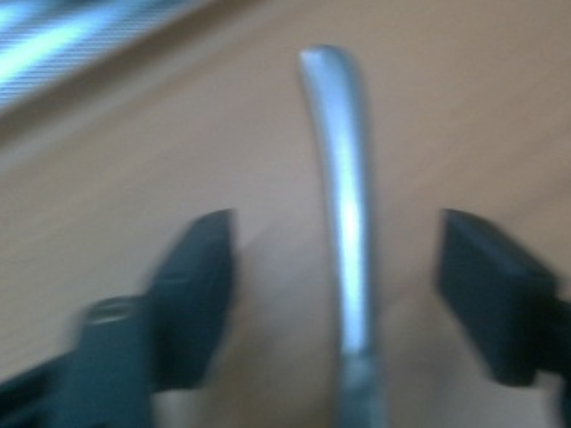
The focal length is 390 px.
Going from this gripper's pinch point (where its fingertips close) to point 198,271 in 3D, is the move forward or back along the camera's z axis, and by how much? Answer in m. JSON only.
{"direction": "back", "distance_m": 0.041}

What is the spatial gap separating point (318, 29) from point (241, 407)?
13.5 centimetres

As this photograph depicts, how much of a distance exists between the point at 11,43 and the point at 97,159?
0.209 ft

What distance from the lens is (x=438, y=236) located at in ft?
0.41

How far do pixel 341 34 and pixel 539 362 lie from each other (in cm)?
12.9

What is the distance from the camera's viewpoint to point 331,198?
0.13 meters

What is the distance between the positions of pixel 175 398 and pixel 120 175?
0.07 meters

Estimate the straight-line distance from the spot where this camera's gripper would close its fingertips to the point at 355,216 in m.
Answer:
0.02

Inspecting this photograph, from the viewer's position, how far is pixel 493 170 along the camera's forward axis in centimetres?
13.3

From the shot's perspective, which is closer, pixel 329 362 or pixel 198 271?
pixel 198 271

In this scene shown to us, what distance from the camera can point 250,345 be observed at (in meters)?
0.11

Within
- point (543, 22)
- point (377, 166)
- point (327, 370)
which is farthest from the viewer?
point (543, 22)

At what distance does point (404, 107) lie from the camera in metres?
0.14

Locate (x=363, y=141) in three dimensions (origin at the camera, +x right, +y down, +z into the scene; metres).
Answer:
(0.027, -0.025, 0.135)

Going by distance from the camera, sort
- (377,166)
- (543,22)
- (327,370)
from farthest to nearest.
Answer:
(543,22) > (377,166) > (327,370)

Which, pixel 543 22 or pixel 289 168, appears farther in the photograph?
pixel 543 22

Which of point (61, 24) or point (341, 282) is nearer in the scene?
point (341, 282)

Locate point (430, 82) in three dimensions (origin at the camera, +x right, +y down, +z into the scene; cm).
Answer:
(5.5, -5.0, 14.4)

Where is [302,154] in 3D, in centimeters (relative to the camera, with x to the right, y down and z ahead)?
(0.6, -2.1, 13.3)

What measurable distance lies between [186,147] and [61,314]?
0.06 m

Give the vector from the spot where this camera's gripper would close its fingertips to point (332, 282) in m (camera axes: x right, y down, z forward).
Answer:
(0.001, 0.014, 0.007)

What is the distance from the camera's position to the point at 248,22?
14.9cm

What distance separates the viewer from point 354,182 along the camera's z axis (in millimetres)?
130

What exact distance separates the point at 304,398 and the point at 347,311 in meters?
0.03

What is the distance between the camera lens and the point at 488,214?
128 mm

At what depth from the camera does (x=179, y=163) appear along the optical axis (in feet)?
0.43

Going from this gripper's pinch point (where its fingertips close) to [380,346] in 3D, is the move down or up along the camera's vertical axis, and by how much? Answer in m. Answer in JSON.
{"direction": "down", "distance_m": 0.032}
